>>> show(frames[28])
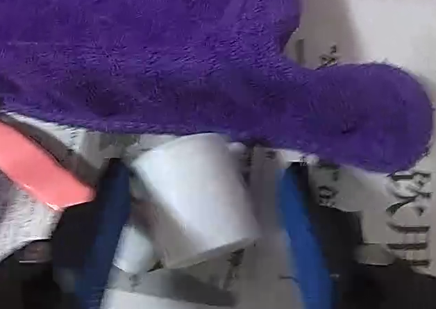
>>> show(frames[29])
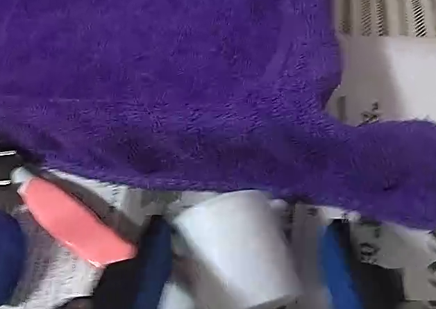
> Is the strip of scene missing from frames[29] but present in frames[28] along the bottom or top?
bottom
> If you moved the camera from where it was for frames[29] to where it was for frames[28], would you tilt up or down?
down
